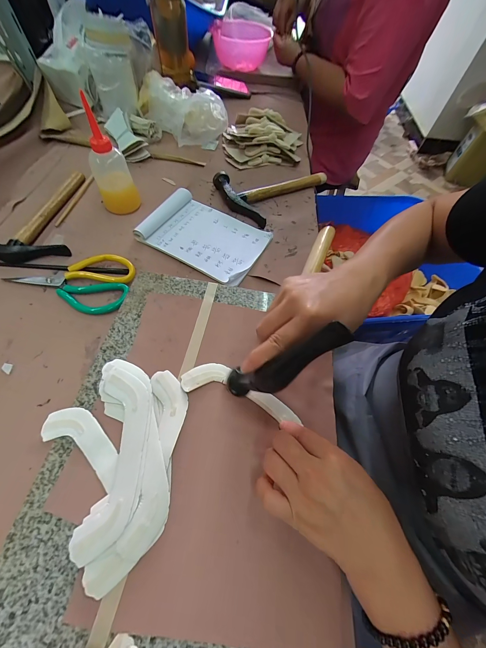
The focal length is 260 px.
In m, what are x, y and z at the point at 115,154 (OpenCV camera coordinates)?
(-0.209, -0.279, 0.424)

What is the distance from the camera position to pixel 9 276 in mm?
396

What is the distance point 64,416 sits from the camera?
11.13 inches

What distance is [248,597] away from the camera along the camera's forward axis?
222mm

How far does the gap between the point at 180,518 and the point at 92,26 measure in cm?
93.4

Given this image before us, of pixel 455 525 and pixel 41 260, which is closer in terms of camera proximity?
pixel 455 525

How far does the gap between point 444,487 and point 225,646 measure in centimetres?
21.6

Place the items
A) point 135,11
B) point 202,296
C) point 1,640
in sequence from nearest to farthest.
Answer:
1. point 1,640
2. point 202,296
3. point 135,11

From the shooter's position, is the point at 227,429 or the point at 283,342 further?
the point at 227,429

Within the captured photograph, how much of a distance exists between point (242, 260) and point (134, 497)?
35.0 cm

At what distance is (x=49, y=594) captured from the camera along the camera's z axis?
217 millimetres

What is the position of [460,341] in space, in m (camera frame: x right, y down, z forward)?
(0.168, 0.014, 0.199)

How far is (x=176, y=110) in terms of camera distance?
1.931 ft

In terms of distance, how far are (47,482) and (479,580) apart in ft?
1.157

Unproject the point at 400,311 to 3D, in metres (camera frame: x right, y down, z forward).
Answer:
(0.507, -0.041, 0.826)

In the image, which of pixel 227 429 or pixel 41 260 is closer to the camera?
pixel 227 429

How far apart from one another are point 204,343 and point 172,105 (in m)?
0.593

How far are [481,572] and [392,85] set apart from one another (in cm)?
106.1

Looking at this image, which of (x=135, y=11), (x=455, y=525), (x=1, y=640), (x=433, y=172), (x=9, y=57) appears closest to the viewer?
(x=455, y=525)

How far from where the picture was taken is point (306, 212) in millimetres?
524

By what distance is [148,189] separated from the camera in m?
0.542

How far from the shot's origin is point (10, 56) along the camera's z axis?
0.557m

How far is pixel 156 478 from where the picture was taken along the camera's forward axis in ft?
0.823
